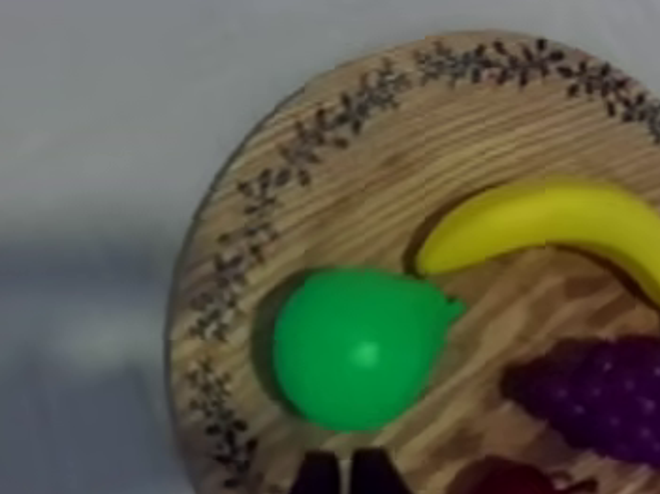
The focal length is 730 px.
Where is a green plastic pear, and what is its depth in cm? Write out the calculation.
Pixel: (363, 324)
Edges: (316, 421), (389, 274)
Size in the image = sqrt((389 - 316)^2 + (421 - 274)^2) = 164 px
True size: about 6.7 cm
Distance from the camera = focal length * true size / size in the image = 730 * 6.7 / 164 = 29.8 cm
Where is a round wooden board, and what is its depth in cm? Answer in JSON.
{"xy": [463, 113], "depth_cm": 34.5}
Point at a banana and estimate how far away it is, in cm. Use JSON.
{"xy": [587, 215], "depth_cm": 32.3}
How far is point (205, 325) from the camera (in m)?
0.328
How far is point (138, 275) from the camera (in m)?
0.335
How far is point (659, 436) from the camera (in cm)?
32.1
